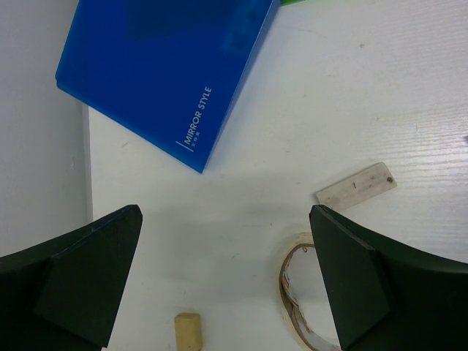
Operator: Should I tell a person facing the camera to turn to their right from the beige tape roll at <306, 338> to find the blue folder at <161, 66>?
Robot: yes
Operator: Tracing a straight line with your finger from the small yellow eraser at <187, 323> toward the beige tape roll at <306, 338>, do you move right or left?
Robot: right
Operator: If the next step is grabbing the blue folder at <161, 66>, which way, right or left in the camera image, should the gripper head?
Robot: left
